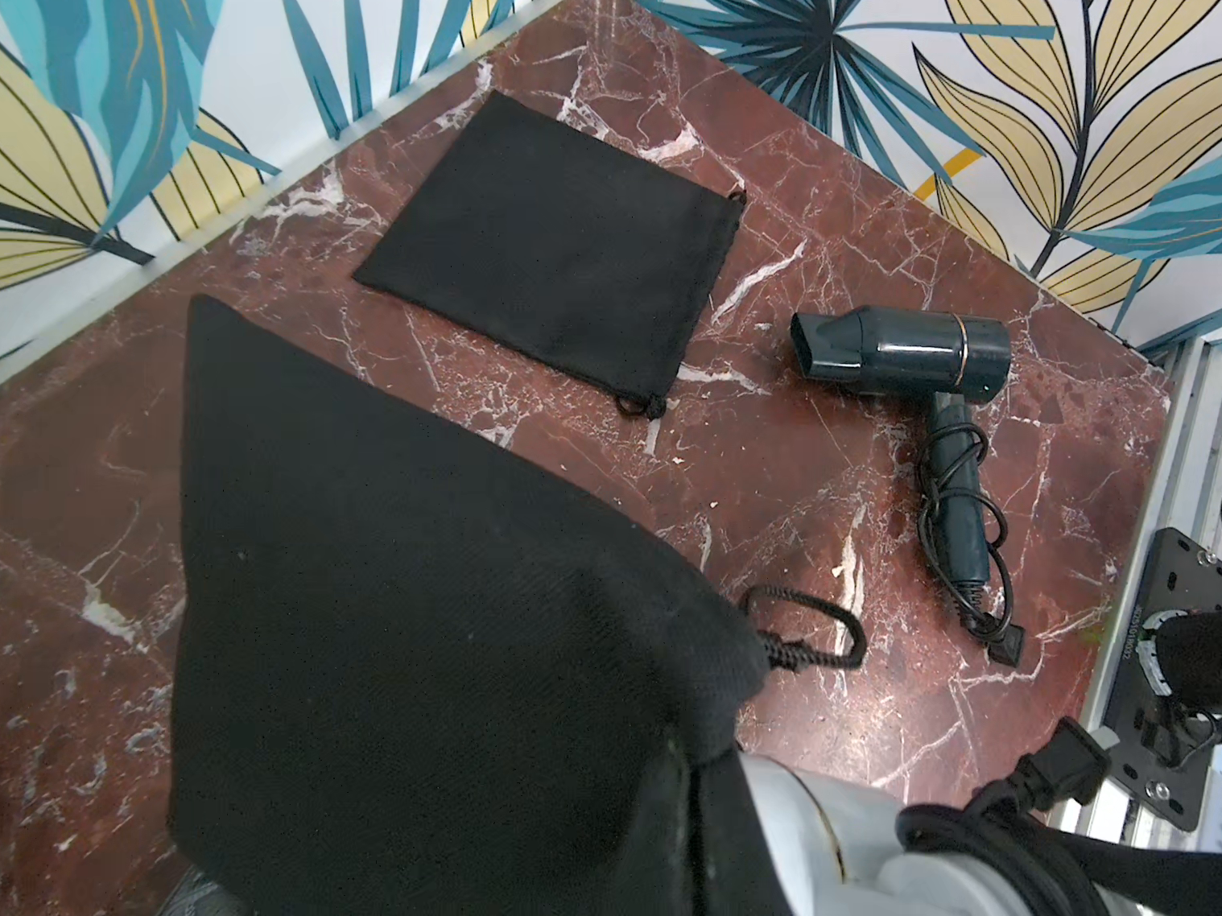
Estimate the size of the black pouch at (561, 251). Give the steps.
Actual span ≈ 24.5 cm
Opposite edges: (418, 190), (701, 311)
Apparent span = √((701 - 418)² + (311 - 190)²) = 308 px
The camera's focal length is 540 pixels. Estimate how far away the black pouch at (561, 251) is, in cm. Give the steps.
Distance from the camera = focal length × actual span / apparent span = 540 × 24.5 / 308 = 43.0 cm
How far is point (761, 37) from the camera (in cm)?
58.8
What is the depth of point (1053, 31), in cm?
44.2
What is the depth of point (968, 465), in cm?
40.0
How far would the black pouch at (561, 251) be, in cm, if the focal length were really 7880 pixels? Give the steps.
Distance from the camera = focal length × actual span / apparent span = 7880 × 24.5 / 308 = 626.8 cm
